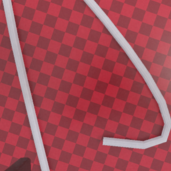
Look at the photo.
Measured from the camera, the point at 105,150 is 7.1 in away.
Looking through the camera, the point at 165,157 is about 7.0 in away.
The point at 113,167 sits 7.1 in from the camera.
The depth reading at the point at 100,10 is 6.6 in.
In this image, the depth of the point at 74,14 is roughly 6.9 in.
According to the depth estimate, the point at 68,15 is 6.9 in from the camera.
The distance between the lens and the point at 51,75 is 7.1 in.
